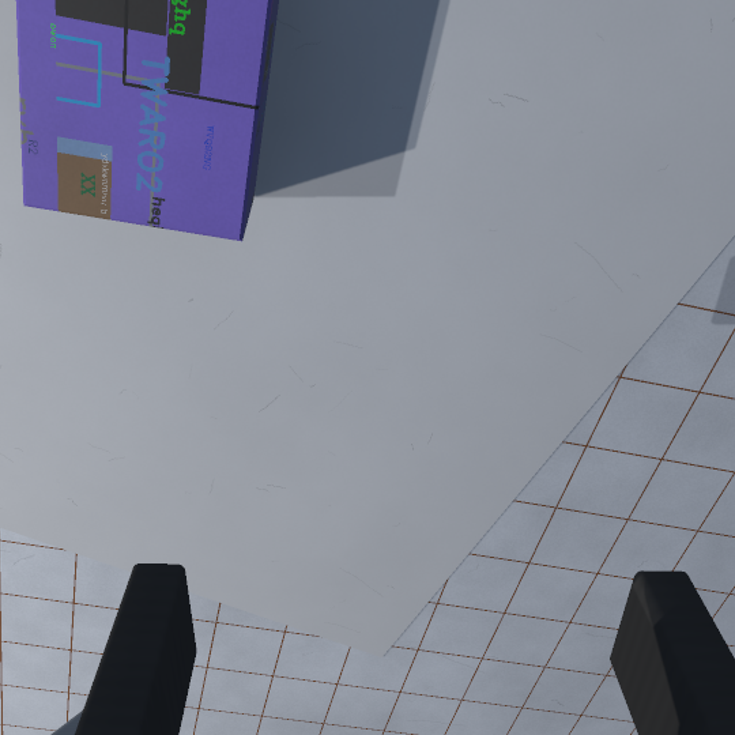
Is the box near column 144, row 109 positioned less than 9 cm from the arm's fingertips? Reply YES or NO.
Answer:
NO
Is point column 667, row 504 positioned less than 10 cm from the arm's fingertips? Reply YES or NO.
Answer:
NO
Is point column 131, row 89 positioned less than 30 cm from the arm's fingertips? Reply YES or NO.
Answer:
YES
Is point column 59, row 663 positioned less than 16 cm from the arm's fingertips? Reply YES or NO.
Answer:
NO
